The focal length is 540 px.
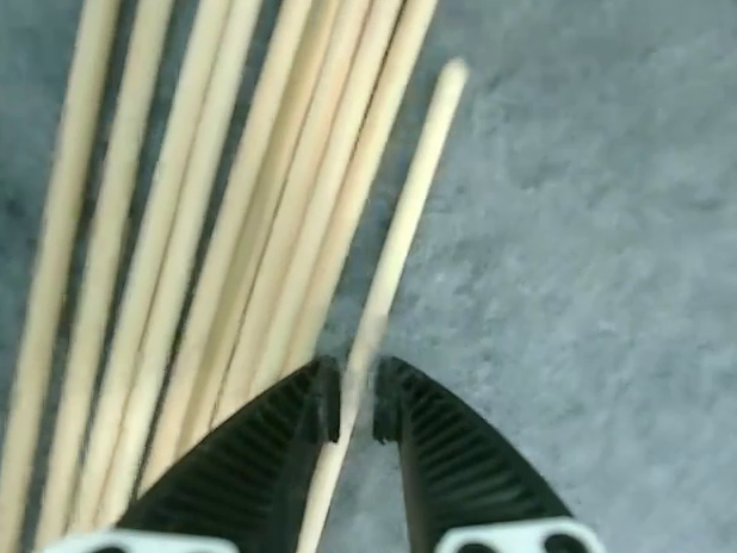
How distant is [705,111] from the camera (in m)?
0.126

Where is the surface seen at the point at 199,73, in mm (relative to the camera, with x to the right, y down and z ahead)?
(-37, -44, 119)

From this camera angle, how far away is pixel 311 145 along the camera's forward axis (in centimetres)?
12.2

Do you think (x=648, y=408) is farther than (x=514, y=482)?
Yes

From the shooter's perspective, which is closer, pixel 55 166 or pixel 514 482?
pixel 514 482

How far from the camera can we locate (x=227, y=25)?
11.8 centimetres

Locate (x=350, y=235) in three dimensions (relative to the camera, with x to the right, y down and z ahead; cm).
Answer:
(-0.4, -1.0, 12.6)

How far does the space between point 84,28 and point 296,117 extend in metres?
0.049

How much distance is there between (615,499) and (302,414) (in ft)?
0.290

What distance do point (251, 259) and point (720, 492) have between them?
0.442 ft

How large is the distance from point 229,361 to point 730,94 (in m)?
0.135

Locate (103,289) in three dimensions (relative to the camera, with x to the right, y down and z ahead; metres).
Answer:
(-0.061, 0.003, 0.126)

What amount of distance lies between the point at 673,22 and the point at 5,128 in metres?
0.153

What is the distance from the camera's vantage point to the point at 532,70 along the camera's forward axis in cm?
12.3

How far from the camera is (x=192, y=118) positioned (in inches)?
4.74

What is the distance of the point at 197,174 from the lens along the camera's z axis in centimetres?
12.1

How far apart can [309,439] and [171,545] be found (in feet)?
0.120

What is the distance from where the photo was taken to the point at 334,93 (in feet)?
0.397

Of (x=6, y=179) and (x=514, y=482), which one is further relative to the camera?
(x=6, y=179)

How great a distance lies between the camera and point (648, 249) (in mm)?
130

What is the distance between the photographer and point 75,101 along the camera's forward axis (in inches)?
4.71
